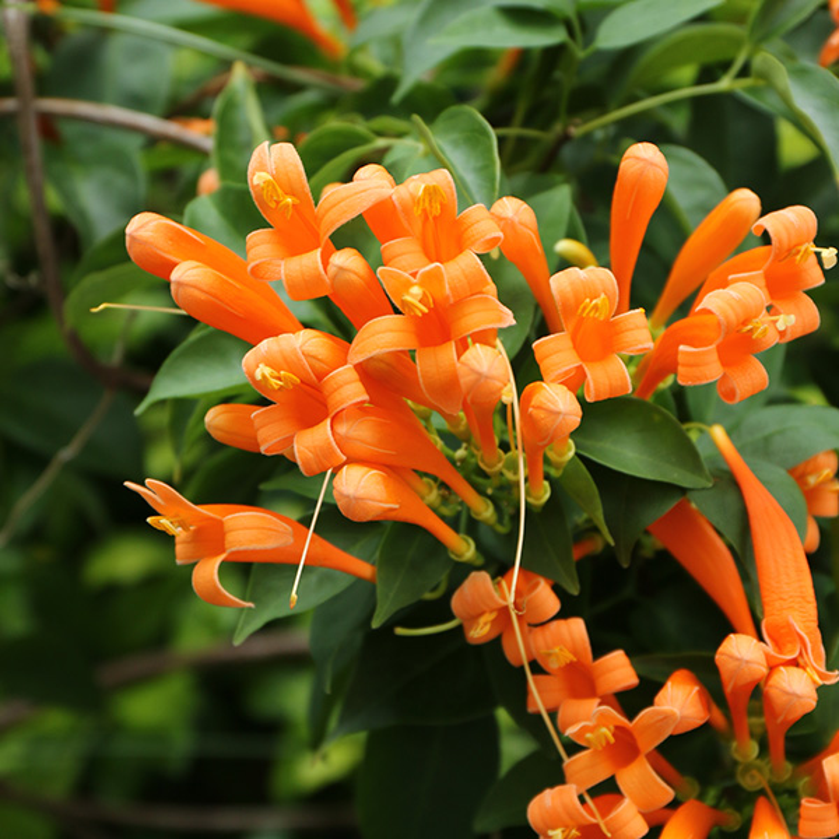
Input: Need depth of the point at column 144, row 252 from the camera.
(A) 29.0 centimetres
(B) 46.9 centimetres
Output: A
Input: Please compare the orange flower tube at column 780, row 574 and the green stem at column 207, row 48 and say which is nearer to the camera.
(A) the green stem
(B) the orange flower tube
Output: B
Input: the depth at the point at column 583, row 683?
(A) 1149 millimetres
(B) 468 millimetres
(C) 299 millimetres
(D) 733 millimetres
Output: C
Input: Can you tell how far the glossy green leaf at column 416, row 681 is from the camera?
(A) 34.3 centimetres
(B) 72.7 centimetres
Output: A
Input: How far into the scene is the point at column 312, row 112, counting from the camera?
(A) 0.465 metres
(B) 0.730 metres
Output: A
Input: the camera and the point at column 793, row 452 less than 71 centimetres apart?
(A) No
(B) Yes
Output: B
